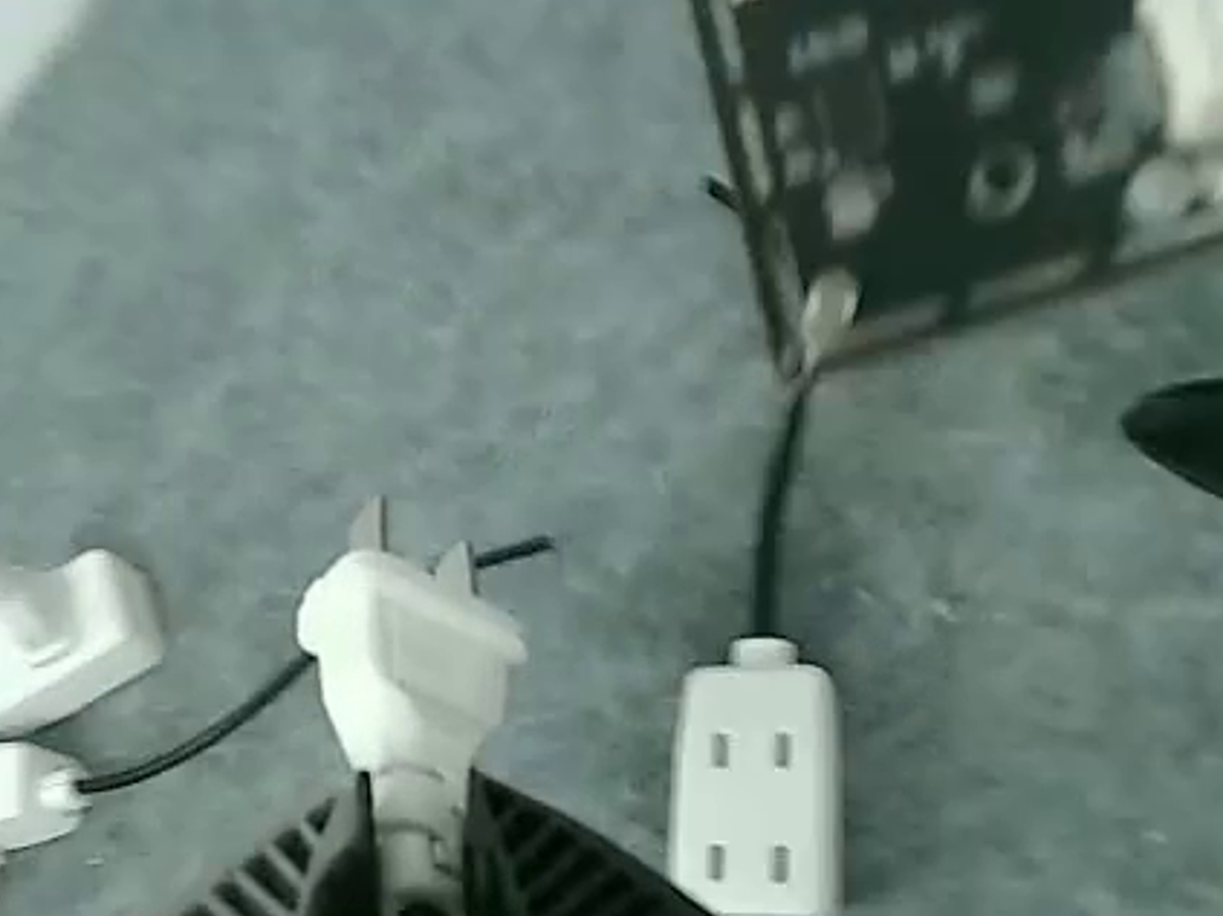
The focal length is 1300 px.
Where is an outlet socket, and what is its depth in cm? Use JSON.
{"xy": [758, 793], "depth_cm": 24.9}
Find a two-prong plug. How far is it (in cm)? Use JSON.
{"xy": [409, 651], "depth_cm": 13.7}
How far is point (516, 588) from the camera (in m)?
0.304
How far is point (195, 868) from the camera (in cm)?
31.2
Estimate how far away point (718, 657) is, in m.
0.280
